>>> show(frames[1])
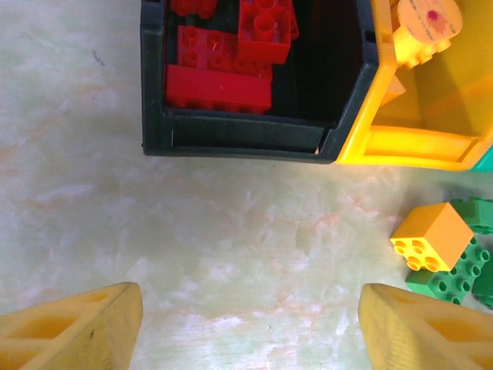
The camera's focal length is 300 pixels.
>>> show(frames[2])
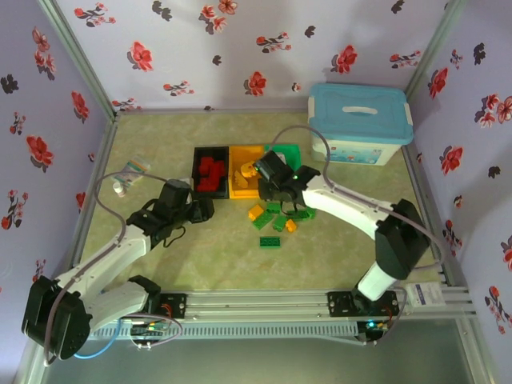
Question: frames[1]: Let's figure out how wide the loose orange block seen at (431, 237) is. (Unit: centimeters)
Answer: 5.3 cm

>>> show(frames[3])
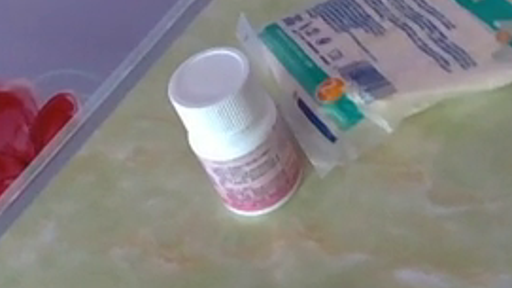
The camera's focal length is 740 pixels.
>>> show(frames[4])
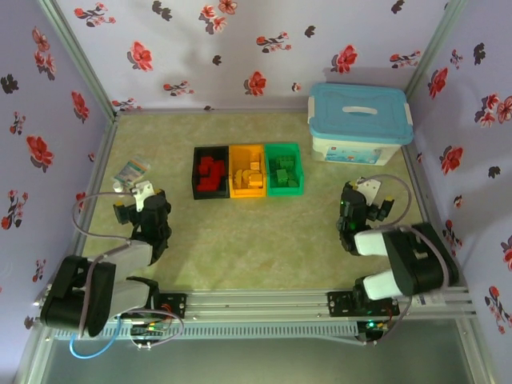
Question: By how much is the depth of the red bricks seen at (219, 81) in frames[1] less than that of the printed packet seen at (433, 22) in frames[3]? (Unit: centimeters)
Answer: 8.8 cm

